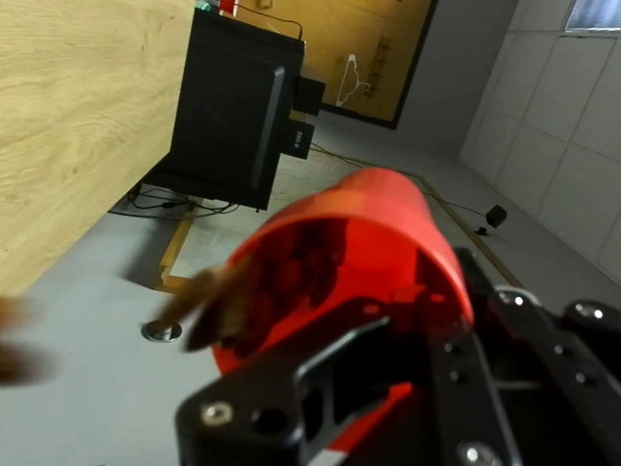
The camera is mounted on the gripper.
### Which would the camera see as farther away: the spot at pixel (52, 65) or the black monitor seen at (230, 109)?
The black monitor seen at (230, 109)

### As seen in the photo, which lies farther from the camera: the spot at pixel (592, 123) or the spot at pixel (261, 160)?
The spot at pixel (592, 123)

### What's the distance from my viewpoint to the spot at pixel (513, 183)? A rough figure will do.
2487mm

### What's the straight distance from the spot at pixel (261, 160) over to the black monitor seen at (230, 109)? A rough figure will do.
113mm

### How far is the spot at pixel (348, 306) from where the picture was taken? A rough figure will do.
120mm

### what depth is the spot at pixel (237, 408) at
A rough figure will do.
88mm

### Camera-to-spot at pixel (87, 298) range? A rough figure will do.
686mm

